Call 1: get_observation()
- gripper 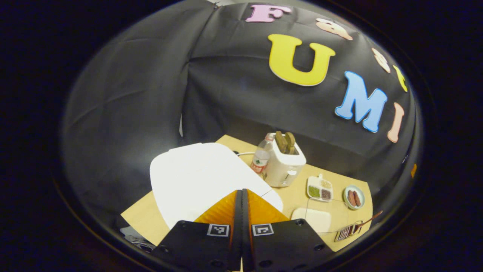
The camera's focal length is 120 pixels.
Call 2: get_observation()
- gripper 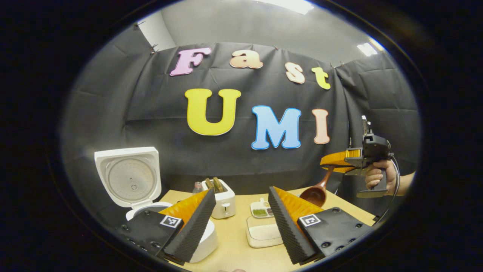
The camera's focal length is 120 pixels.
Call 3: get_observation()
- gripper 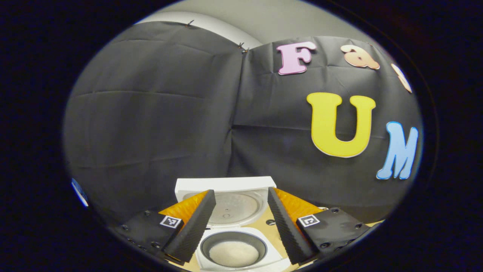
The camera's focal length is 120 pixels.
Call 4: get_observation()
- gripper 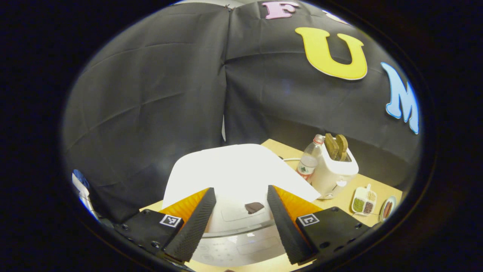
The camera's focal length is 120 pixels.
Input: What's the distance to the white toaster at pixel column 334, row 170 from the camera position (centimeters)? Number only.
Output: 25.0
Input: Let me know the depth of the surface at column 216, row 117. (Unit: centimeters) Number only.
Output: 64.3
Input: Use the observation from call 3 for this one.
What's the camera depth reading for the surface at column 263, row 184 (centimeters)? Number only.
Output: 27.4
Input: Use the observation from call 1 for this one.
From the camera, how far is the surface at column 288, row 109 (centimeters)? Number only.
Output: 60.1
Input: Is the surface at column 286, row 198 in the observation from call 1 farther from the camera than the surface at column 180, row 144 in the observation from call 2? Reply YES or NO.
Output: NO
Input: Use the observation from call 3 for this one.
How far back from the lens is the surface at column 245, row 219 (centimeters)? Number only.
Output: 33.8
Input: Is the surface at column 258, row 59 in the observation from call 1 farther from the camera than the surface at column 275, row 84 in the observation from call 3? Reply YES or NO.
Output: NO
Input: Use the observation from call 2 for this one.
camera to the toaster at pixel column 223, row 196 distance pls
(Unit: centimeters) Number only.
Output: 51.4
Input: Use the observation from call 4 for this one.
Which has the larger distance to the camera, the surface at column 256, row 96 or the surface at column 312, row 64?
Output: surface at column 256, row 96
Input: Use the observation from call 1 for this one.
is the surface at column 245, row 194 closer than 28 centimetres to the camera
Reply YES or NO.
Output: YES
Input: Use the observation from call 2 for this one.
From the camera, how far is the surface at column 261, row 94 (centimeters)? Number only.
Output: 79.2
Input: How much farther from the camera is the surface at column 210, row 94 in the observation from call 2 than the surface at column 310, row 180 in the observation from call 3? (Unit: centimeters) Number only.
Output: 19.1
